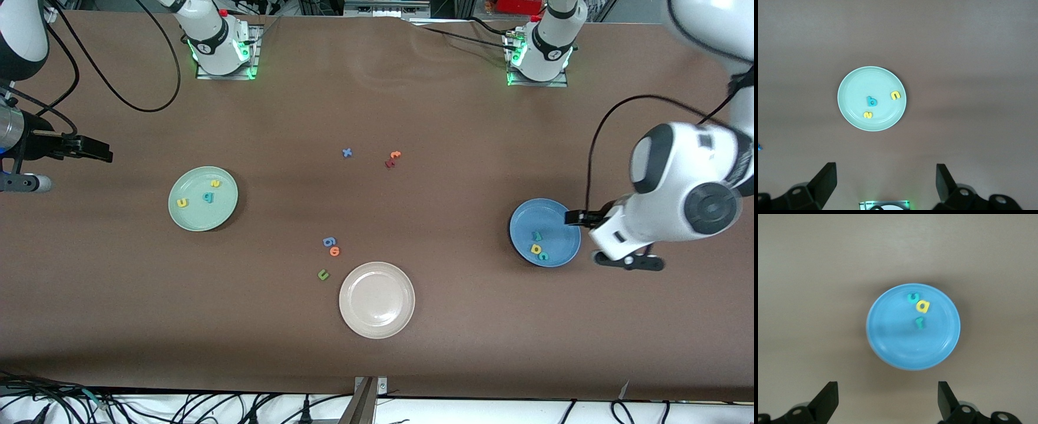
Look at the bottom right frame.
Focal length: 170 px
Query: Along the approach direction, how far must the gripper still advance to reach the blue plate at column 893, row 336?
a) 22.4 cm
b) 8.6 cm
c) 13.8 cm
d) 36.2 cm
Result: a) 22.4 cm
